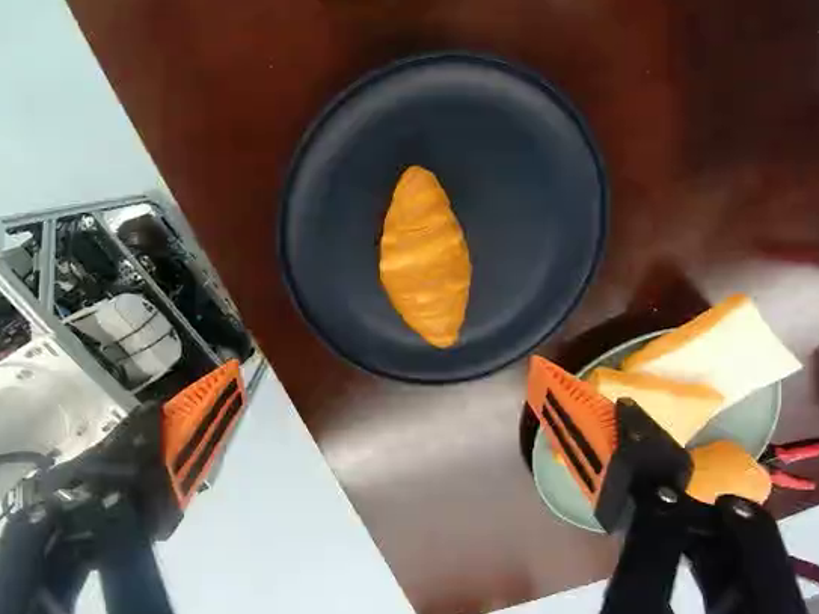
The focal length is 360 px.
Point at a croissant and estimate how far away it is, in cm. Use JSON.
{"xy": [423, 266], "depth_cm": 25.4}
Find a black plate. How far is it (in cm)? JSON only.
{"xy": [510, 150], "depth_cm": 26.6}
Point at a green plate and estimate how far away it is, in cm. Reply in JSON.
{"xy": [748, 424], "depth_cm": 36.1}
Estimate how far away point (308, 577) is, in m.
1.540
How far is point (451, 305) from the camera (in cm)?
26.8
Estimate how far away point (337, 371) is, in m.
0.335
